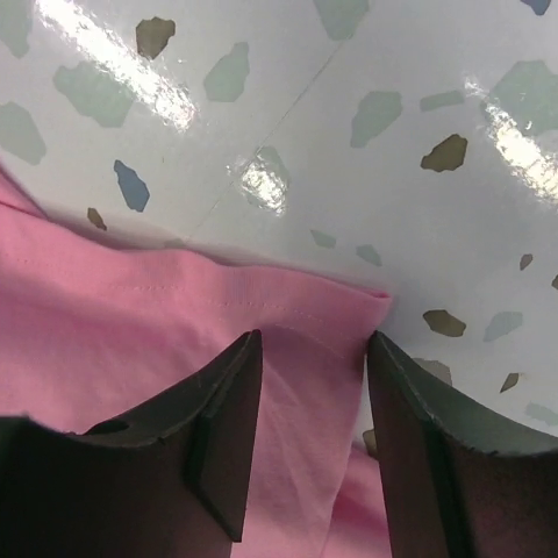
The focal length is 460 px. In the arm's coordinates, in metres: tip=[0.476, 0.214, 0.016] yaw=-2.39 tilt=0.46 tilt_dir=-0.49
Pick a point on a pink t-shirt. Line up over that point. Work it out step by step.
Pink t-shirt: pixel (112, 315)
Where the gripper would land: (313, 341)
Offset right in the picture ≈ -0.067 m
Offset up in the picture ≈ 0.006 m
Picture right, in the arm's axes = (cos(yaw), sin(yaw)) = (cos(-2.39), sin(-2.39)) = (-0.731, -0.683)
Picture up, in the arm's axes = (-sin(yaw), cos(yaw)) = (0.683, -0.731)
Move = offset right · picture right + offset up · picture up = -0.067 · (-0.731, -0.683) + 0.006 · (0.683, -0.731) = (0.053, 0.041) m
Goal = tip + move = (0.476, 0.214) + (0.053, 0.041) = (0.529, 0.255) m
Distance to move = √(0.053² + 0.041²) = 0.067 m
Lined up before moving (within 0.02 m)? 0.067 ≥ 0.02, so no
